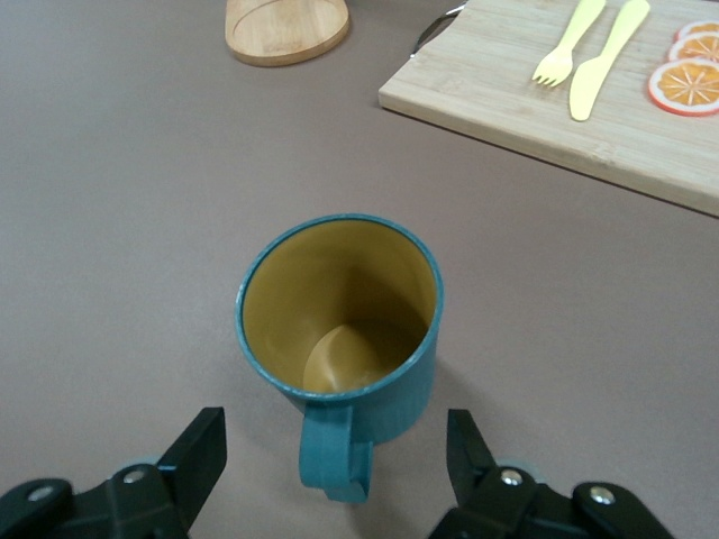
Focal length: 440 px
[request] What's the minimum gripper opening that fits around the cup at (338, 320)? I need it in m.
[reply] Around 0.066 m across.
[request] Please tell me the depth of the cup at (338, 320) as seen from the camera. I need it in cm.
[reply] Somewhere near 26.6 cm.
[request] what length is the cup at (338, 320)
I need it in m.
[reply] Probably 0.117 m.
